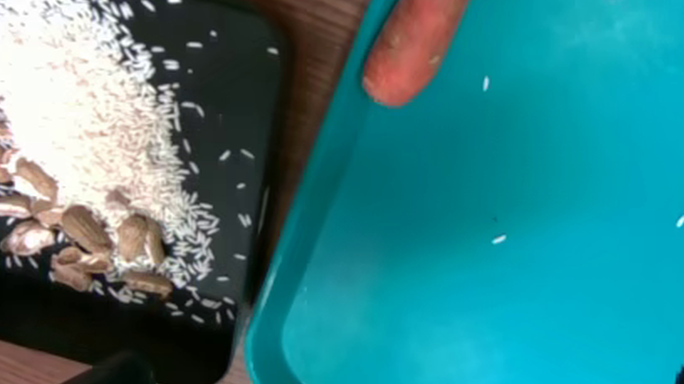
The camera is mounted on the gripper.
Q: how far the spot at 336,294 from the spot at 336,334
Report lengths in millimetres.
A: 24
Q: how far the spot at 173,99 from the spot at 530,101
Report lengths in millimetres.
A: 166
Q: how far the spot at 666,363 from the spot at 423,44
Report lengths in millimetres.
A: 202
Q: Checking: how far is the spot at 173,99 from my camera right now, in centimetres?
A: 27.0
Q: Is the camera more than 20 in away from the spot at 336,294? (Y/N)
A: N
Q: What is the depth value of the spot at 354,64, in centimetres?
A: 23.5
